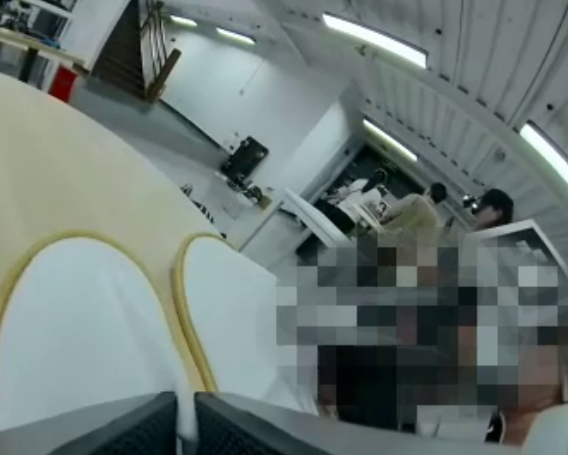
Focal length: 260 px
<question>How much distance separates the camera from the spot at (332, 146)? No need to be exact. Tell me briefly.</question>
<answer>The spot at (332, 146) lies at roughly 568 centimetres from the camera.</answer>
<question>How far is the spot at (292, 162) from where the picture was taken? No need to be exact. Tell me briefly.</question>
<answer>The depth of the spot at (292, 162) is 504 centimetres.</answer>
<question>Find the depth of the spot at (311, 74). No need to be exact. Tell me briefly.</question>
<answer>The distance from the camera to the spot at (311, 74) is 489 centimetres.</answer>
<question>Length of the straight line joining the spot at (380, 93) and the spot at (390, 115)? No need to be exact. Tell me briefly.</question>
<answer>As the crow flies, the spot at (380, 93) to the spot at (390, 115) is 65 centimetres.</answer>
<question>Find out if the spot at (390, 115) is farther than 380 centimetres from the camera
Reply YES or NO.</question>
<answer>YES</answer>
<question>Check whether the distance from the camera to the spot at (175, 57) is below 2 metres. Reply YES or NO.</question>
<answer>NO</answer>
